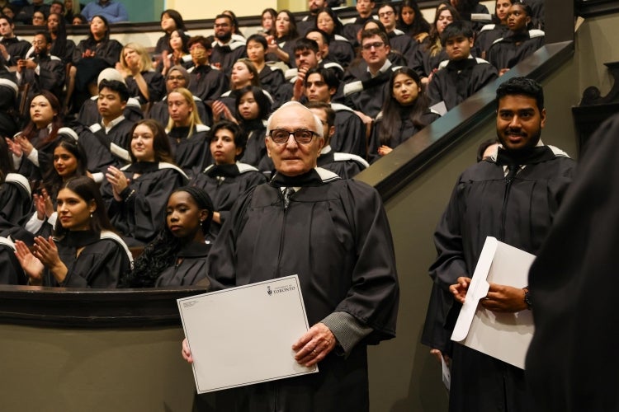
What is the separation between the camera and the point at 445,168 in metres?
4.04

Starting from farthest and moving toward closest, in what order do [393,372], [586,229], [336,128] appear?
1. [336,128]
2. [393,372]
3. [586,229]

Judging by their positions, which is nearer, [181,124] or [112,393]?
[112,393]

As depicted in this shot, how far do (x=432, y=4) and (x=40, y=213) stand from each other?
6719 mm

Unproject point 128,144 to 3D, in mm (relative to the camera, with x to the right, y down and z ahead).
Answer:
(-1495, -507, 6656)

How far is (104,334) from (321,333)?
1.07m

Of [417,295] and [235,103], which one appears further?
[235,103]

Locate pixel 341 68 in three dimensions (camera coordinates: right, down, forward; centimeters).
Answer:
(32, -139, 816)

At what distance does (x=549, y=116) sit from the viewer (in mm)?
4797

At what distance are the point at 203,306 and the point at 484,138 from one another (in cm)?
217

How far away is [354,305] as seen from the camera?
2.63 meters

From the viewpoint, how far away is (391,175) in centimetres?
367

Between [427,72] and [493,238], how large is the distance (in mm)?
5714

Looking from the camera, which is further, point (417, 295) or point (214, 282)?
point (417, 295)

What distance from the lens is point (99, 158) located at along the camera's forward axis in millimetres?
7562

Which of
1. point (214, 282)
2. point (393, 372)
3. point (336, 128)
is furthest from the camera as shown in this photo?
point (336, 128)

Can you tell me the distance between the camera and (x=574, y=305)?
1177mm

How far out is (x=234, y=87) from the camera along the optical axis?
26.8 feet

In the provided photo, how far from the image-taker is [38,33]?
1191 cm

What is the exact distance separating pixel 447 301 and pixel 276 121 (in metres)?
0.99

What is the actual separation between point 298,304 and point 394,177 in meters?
1.24

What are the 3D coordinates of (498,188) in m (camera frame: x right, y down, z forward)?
(0.73, -0.07, 3.10)

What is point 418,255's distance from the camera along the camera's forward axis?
12.4 feet
